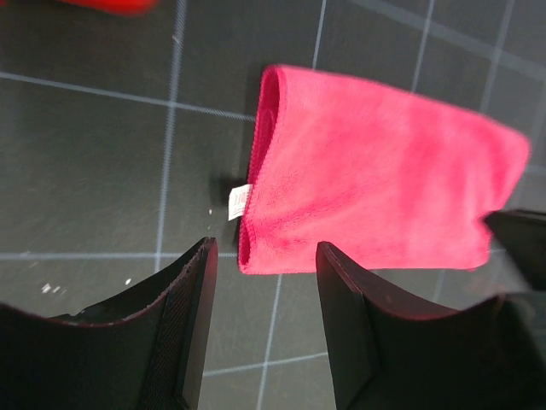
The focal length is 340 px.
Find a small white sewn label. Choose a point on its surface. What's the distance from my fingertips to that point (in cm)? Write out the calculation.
Where the fingertips would meet: at (266, 248), depth ~ 14.9 cm
Small white sewn label: at (240, 194), depth ~ 24.5 cm
Ahead = object depth - fingertip depth = 24.5 - 14.9 = 9.6 cm
Right of the fingertips ~ -2.1 cm
Down from the fingertips ~ -2.7 cm
Total distance = sqrt(ahead**2 + right**2 + down**2) = sqrt(9.6**2 + (-2.1)**2 + (-2.7)**2) = 10.2 cm
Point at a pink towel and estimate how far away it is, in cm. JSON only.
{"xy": [389, 174], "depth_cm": 29.9}
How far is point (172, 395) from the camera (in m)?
0.083
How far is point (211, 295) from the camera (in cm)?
13.8
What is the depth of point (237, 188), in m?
0.240
